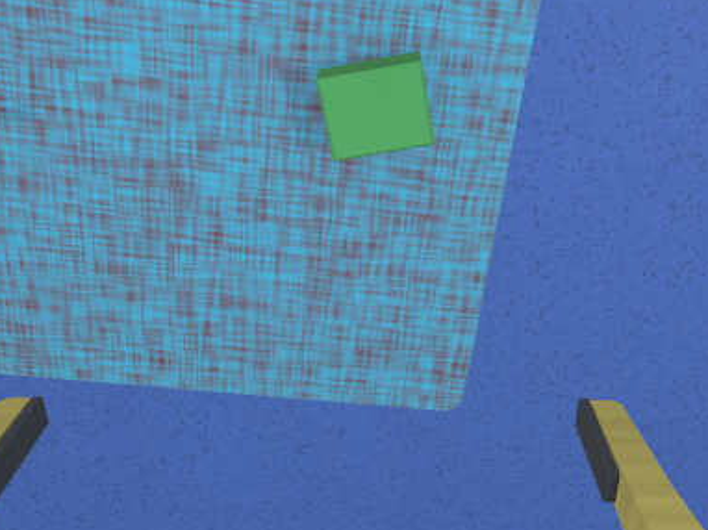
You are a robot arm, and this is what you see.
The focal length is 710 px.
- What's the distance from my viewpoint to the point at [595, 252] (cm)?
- I'd estimate 29.7 cm.
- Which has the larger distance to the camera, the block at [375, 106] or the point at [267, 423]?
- My answer is the point at [267, 423].
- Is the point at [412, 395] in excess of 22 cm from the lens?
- yes
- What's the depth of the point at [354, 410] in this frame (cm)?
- It's about 33.8 cm away.
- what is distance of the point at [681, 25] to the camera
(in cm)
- Its depth is about 25.3 cm.
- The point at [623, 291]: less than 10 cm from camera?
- no
